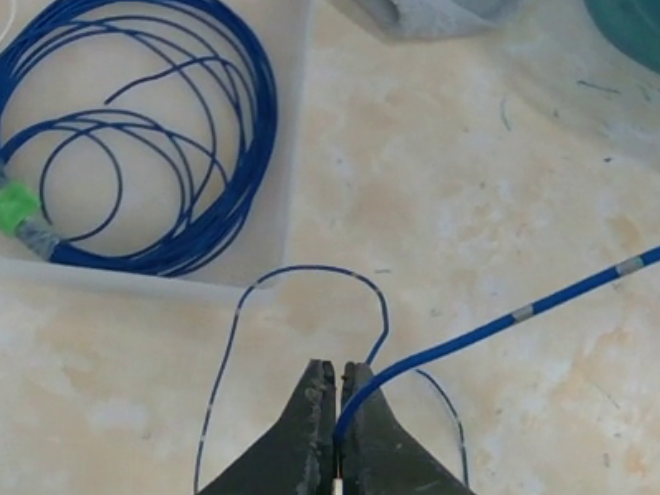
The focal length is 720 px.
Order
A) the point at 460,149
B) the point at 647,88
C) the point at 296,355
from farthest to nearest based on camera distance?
1. the point at 647,88
2. the point at 460,149
3. the point at 296,355

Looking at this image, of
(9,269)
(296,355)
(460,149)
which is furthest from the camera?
(460,149)

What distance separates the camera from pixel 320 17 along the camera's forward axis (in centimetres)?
35.9

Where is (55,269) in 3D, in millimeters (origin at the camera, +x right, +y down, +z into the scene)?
(-114, 9, 298)

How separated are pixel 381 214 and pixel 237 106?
8.3 cm

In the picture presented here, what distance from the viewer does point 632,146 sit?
0.369 metres

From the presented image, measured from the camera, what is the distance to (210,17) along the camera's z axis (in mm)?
345

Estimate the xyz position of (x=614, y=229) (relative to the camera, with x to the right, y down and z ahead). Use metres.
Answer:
(0.143, -0.009, 0.358)

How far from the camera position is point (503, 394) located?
13.10 inches

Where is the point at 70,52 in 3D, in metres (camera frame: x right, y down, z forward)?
(-0.118, -0.088, 0.331)

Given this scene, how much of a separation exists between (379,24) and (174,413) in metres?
0.210

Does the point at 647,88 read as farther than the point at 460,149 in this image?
Yes

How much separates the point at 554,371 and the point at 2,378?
0.250m

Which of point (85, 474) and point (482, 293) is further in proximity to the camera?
point (482, 293)

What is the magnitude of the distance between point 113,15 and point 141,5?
0.047ft

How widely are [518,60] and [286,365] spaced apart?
0.195 metres

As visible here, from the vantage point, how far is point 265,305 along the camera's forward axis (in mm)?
325

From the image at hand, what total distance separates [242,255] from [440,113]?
4.79 inches

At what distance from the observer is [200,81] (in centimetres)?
33.7

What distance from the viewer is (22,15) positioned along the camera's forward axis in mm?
334

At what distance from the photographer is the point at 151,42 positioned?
1.109 ft

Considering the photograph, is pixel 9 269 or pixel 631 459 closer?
pixel 9 269

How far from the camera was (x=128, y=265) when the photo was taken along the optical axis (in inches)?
12.01
